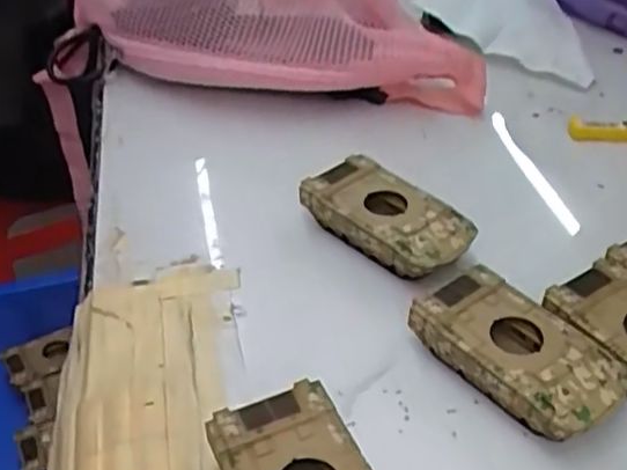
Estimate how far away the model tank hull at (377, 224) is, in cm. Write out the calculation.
Edge pixels: (315, 175), (455, 261)
Actual size: about 9.2 cm
Size in the image = sqrt((455 - 315)^2 + (261 - 175)^2) = 164 px
Focal length: about 750 px
Depth = focal length * actual size / size in the image = 750 * 9.2 / 164 = 42.1 cm
